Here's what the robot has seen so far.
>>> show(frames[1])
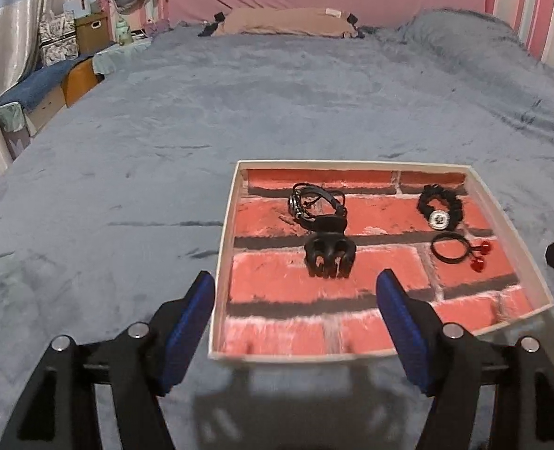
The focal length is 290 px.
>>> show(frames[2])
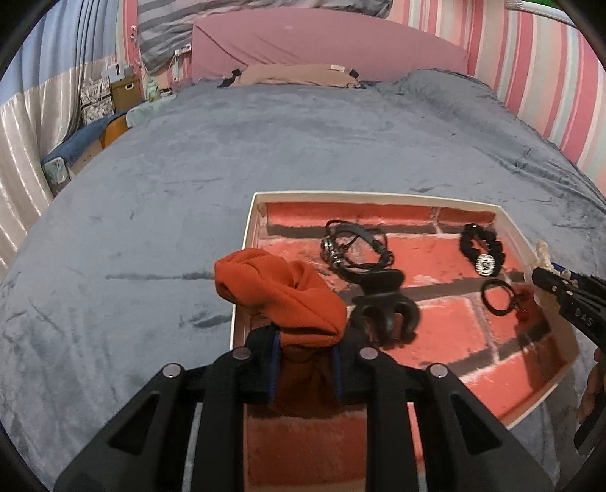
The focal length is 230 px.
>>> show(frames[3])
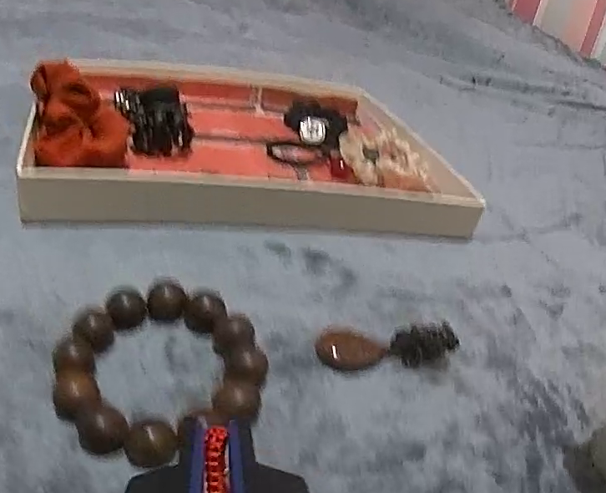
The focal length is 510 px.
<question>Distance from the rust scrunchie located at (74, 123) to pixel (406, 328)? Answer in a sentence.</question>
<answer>I get 0.249 m.</answer>
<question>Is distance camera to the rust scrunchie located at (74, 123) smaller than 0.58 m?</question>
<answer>yes</answer>
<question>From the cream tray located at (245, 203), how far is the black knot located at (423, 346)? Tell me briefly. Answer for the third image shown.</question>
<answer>Best guess: 0.134 m.</answer>
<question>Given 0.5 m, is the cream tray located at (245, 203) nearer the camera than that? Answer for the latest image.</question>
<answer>yes</answer>
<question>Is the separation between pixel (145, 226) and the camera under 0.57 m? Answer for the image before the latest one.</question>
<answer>yes</answer>
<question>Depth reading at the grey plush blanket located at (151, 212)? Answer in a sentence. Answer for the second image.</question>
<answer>It's about 0.244 m away.</answer>
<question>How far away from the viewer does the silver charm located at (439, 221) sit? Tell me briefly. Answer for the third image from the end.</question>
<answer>Approximately 0.305 m.</answer>
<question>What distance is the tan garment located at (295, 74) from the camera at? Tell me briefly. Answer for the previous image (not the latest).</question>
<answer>About 1.040 m.</answer>
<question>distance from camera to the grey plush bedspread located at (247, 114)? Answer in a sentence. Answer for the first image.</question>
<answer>It's 0.506 m away.</answer>
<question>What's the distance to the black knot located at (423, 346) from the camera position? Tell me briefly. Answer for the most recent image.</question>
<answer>0.255 m.</answer>
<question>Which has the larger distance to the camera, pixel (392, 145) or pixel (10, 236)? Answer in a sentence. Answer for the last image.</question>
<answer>Pixel (392, 145) is deeper.</answer>
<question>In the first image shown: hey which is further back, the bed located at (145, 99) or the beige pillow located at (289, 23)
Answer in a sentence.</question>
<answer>The beige pillow lies farther out.</answer>
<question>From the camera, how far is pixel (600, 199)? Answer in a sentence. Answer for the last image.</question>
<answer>The camera is 0.561 m from pixel (600, 199).</answer>
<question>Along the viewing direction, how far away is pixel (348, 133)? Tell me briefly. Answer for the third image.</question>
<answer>Somewhere near 0.438 m.</answer>
